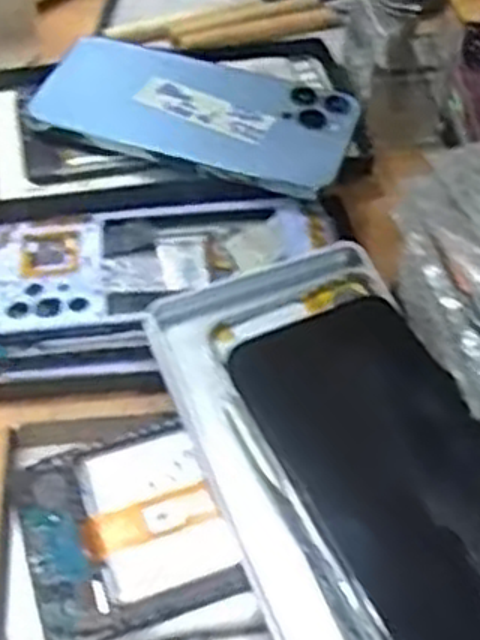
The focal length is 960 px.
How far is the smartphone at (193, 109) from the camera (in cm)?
49.4
